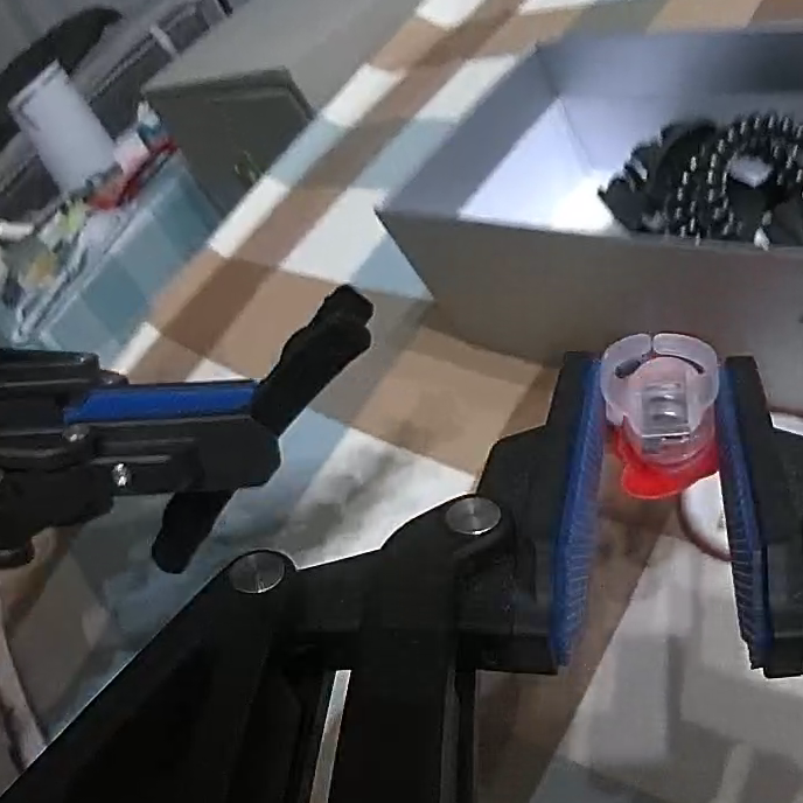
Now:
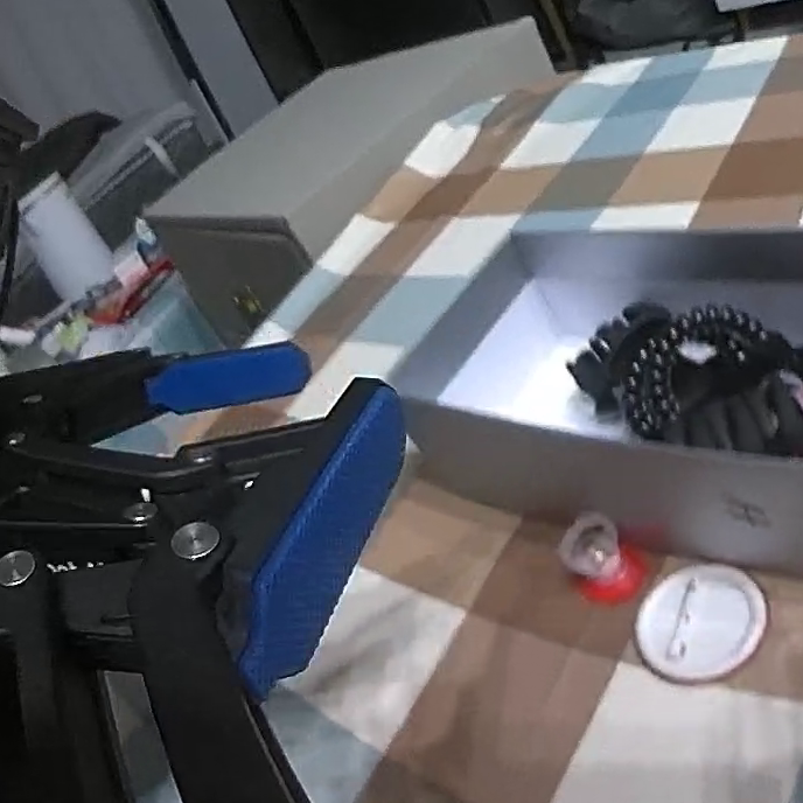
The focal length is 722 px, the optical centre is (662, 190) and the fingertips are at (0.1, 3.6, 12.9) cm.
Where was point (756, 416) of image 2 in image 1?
out of view
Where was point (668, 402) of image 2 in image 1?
[722, 211]
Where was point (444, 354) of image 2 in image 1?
[461, 171]
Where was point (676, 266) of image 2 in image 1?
[726, 76]
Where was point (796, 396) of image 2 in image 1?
out of view
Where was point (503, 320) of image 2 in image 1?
[527, 140]
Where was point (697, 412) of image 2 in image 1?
[762, 220]
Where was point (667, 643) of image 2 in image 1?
[719, 515]
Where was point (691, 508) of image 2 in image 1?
[760, 333]
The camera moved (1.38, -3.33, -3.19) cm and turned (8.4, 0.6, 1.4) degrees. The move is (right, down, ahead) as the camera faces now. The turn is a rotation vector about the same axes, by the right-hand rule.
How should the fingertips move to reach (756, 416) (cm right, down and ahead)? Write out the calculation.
Match in image 1: out of view, so can't triangulate
Depth ≈ 20.3 cm
Right of the camera ≈ 2.8 cm
Down from the camera ≈ 6.6 cm
From the fingertips = (right, down, depth) − fingertips = (2.8, 6.6, 20.3) − (0.1, 3.6, 12.9) = (2.7, 3.0, 7.4) cm
Would closing now pinch that exact spot? no
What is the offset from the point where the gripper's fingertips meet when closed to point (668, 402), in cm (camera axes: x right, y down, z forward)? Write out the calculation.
Match in image 1: (722, 211)
Lens distortion: small
Corrected for the turn = (722, 211) rotated by (-8.4, -0.6, -1.4) degrees = (717, 317)
Parallax in y = 317 − 402 = -85 px
Pixels from centre = 317 − 190 = 127 px
Depth = (focal length × move down − pixels from centre × move ahead) ÷ parallax = (722 × (-3.33) − 127 × (-3.19)) ÷ (-85) = (-2404.26 − (-405.13)) ÷ (-85) = -1999.13 ÷ (-85) = 23.5 cm
Right of the camera ≈ 0.2 cm
Down from the camera ≈ 7.1 cm
From the fingertips = (right, down, depth) − fingertips = (0.2, 7.1, 23.5) − (0.1, 3.6, 12.9) = (0.1, 3.5, 10.6) cm
Would closing now pinch that exact spot? no
